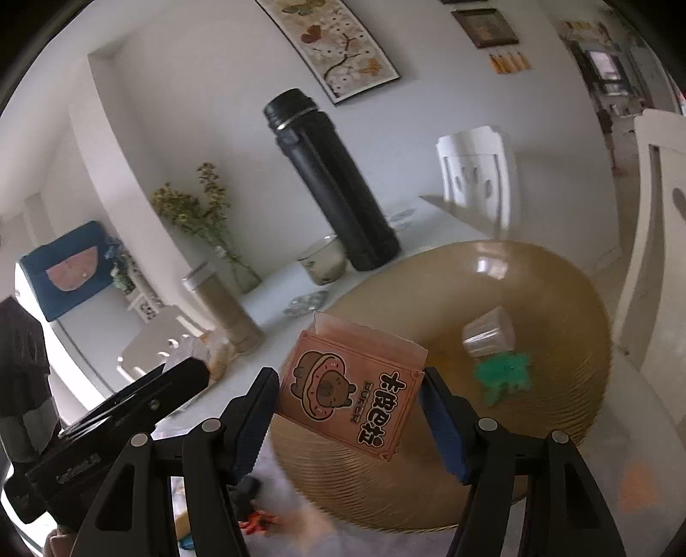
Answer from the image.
Prompt: What is the Euclidean distance between the spot at pixel (488,111) and the spot at pixel (194,181)? Answer in centimetres.
Response: 115.3 centimeters

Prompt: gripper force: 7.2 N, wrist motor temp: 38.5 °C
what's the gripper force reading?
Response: 7.2 N

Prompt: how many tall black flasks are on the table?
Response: There is one tall black flask.

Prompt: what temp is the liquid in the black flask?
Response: I can't tell the temperature of anything inside the flask from a photo.

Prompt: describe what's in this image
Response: A black gripper holds a small pink box with a cartoon character on it over a big amber bowl containing a small clear cup and a green object, on a table with a tall black flask and white chairs around it.

Prompt: Straight-line distance, the pink card box at (347,394) to the green toy at (506,377)? Answer in centimetres.
Response: 14.6 centimeters

Prompt: distance camera the green toy at (506,377)
Answer in centimetres.
Response: 17.4 centimeters

